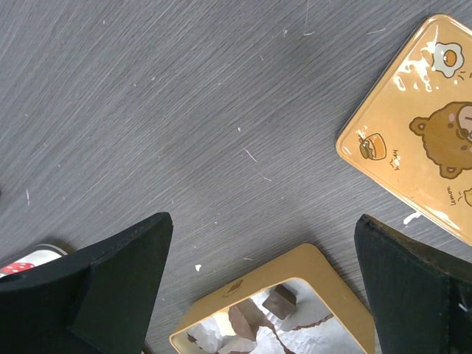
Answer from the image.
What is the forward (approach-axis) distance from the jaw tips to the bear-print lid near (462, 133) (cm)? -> 8.4 cm
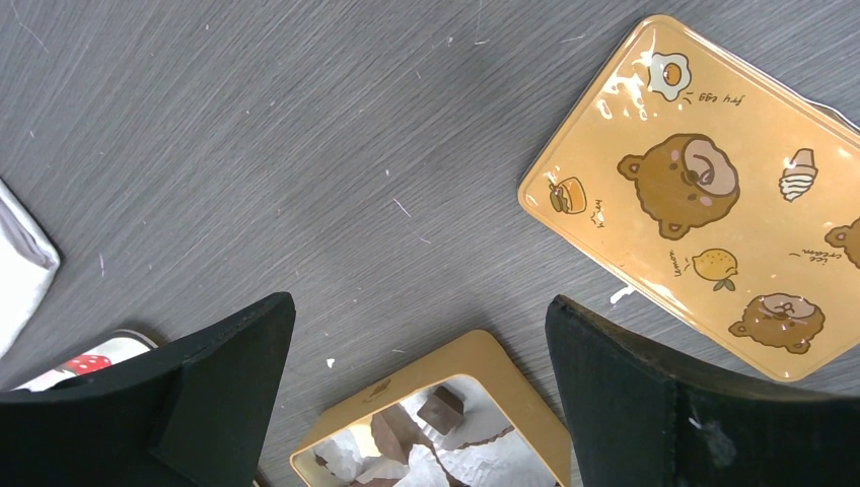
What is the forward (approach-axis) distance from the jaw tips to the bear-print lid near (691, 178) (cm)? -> 8.7 cm
